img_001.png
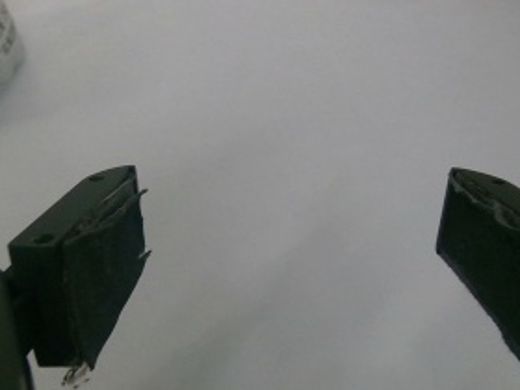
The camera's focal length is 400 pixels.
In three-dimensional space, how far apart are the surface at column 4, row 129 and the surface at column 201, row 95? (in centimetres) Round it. around 10 cm
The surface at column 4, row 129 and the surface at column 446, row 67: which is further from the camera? the surface at column 446, row 67
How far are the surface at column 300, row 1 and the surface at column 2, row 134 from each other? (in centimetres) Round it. around 20 cm
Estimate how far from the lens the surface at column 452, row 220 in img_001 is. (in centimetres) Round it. around 10 cm
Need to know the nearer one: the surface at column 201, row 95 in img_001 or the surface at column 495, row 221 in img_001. the surface at column 495, row 221 in img_001
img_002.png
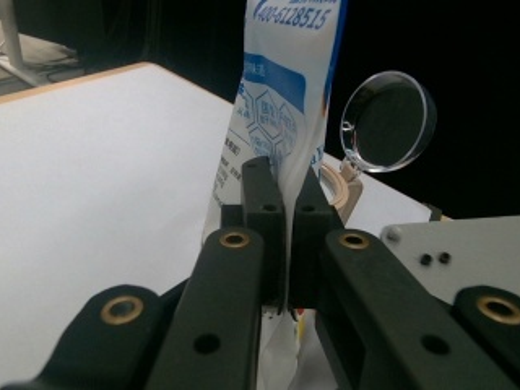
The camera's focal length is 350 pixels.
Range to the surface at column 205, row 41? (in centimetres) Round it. around 141 cm
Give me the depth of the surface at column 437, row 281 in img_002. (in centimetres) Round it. around 15 cm
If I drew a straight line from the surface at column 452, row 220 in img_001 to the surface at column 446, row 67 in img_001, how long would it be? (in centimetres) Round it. around 18 cm
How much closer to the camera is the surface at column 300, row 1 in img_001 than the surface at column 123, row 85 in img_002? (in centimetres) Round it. 25 cm
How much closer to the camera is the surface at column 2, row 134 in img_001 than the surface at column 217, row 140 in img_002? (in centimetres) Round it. 27 cm
